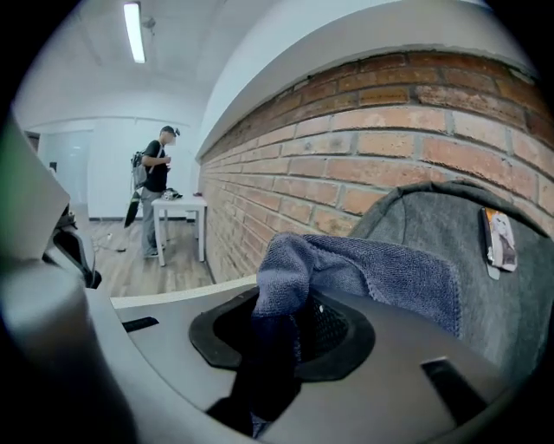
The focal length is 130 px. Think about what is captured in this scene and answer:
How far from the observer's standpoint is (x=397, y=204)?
0.387ft

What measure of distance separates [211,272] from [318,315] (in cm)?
153.5

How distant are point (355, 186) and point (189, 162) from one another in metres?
3.33

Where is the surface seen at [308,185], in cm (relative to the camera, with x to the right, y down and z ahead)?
(6.5, -8.9, 32.0)

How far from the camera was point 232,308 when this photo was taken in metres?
0.06

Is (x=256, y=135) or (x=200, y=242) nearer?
(x=256, y=135)

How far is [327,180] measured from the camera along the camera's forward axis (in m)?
0.28

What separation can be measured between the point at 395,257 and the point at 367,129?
248 millimetres

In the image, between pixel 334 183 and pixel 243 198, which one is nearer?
pixel 334 183

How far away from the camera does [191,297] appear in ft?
0.93

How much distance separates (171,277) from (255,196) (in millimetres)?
1467

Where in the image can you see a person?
(156, 187)

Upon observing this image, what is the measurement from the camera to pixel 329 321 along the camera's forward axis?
64 millimetres

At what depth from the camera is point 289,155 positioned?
37.1 centimetres

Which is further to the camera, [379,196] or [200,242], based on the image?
[200,242]

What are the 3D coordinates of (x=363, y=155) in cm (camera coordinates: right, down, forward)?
(15.7, -12.5, 21.5)

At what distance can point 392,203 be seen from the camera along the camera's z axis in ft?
0.40

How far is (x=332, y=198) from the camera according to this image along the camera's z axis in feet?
0.89
